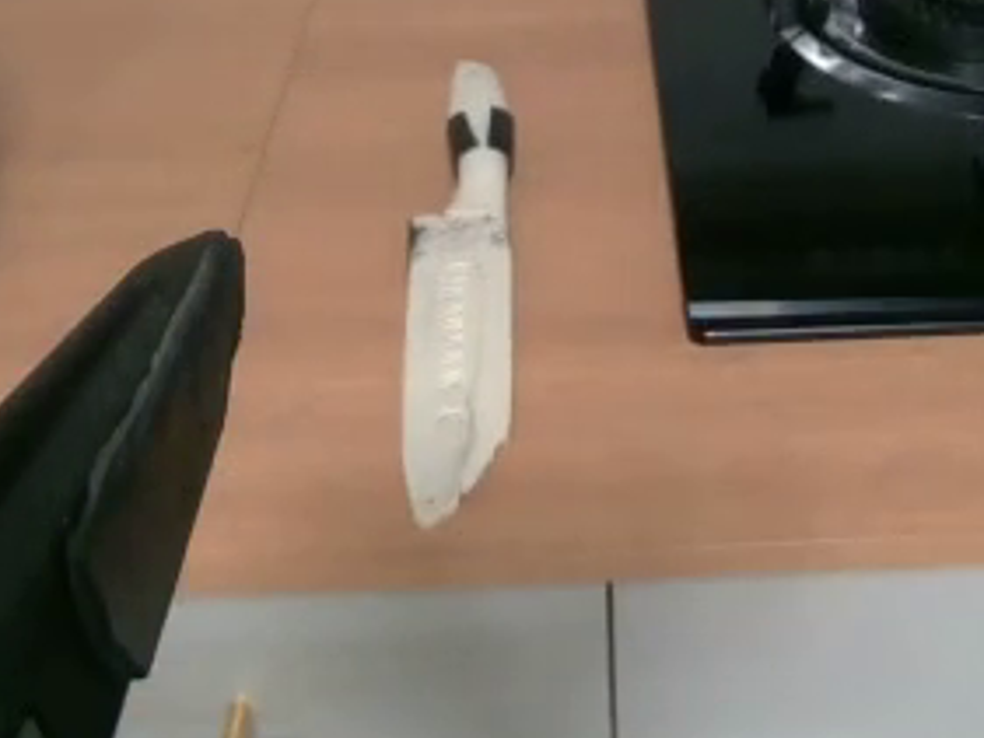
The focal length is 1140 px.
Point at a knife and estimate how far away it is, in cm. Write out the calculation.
Position in the image: (453, 309)
Opposite edges: (407, 295), (513, 295)
Span in the image = 513 - 407 = 106 px
Real span ≈ 3.7 cm
Depth = focal length * real span / span in the image = 1140 * 3.7 / 106 = 39.8 cm
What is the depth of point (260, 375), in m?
0.377
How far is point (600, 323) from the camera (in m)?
0.408
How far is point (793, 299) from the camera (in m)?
0.412
